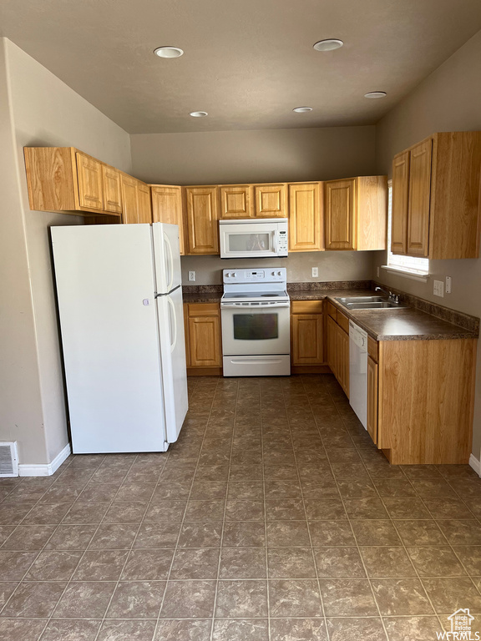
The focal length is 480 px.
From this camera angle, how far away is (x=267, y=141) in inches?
217

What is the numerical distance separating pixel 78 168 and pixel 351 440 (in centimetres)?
269

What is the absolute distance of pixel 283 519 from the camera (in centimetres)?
260

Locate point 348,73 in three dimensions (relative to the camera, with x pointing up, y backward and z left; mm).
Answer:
(1841, -3574, -807)

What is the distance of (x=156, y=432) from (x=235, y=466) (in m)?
0.64

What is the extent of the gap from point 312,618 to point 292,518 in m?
0.70

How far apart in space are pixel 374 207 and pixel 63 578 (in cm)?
424

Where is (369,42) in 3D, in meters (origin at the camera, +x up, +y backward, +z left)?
(1.73, -2.98, -0.80)

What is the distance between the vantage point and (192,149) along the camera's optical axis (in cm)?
554

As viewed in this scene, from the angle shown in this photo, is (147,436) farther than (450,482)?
Yes

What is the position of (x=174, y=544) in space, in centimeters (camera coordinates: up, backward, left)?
(-113, -242, 33)

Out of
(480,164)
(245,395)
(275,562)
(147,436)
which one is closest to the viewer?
(275,562)

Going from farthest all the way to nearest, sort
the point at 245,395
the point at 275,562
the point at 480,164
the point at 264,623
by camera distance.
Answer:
the point at 245,395, the point at 480,164, the point at 275,562, the point at 264,623

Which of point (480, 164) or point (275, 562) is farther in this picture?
point (480, 164)

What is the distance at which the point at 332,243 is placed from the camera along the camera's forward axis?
5.26 m

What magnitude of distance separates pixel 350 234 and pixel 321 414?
200cm

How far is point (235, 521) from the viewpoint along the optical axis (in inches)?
103

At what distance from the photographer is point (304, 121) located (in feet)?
16.8

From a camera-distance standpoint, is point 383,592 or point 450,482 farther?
point 450,482

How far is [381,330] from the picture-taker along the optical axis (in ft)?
10.4

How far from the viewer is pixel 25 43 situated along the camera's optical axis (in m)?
2.86

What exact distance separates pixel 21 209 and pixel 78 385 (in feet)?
4.14

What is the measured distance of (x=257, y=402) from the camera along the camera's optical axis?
4496 millimetres
